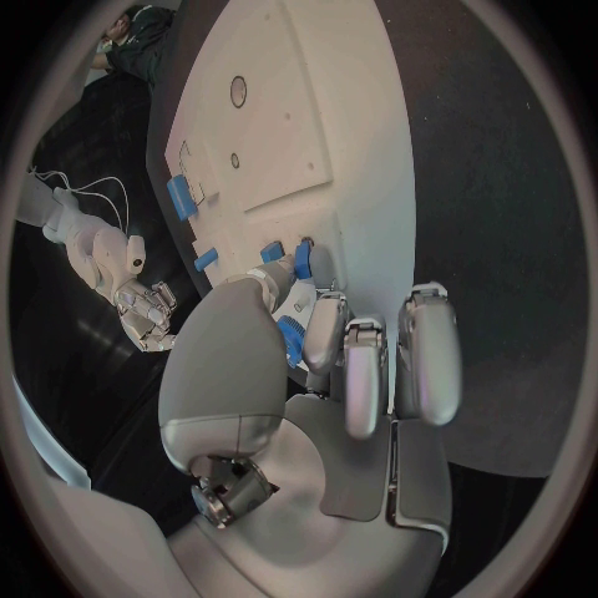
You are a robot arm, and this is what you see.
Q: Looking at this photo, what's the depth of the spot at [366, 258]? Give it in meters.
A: 0.114 meters
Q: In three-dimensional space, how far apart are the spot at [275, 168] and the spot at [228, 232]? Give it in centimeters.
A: 13.0 centimeters
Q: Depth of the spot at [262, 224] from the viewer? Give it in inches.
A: 6.1 inches
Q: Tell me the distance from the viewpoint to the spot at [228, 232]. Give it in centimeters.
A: 21.2 centimeters
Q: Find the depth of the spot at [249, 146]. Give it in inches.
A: 4.4 inches
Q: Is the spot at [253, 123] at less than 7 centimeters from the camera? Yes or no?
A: No
